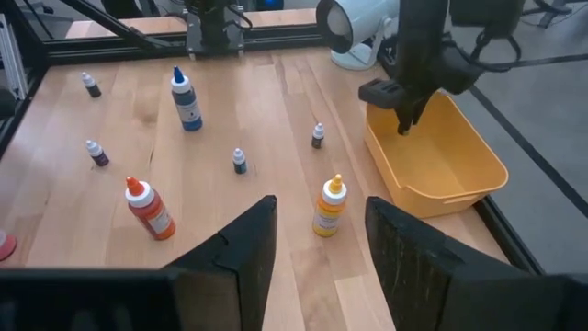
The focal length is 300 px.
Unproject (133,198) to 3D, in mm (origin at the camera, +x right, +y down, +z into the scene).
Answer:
(-176, 39, 326)

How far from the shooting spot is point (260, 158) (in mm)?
491

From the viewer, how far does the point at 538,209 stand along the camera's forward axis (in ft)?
4.671

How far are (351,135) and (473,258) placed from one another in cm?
47.9

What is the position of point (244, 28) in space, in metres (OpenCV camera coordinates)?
(-0.114, -0.315, 0.699)

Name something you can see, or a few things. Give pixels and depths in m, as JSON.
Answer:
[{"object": "bin", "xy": [423, 158], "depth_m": 0.501}]

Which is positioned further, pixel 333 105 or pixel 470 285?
pixel 333 105

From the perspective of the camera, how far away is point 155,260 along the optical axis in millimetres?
378

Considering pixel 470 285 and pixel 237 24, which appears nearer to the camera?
pixel 470 285

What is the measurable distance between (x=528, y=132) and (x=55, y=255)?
222.6 centimetres

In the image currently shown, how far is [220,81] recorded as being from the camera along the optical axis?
2.016 ft

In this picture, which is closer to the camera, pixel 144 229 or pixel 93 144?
pixel 144 229

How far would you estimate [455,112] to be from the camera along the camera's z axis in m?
0.463

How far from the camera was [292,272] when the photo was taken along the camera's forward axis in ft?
1.237

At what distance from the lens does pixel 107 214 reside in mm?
414

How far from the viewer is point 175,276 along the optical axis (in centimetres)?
3.9

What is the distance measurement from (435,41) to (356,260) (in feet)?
0.976

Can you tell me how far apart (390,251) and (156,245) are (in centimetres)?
38.1
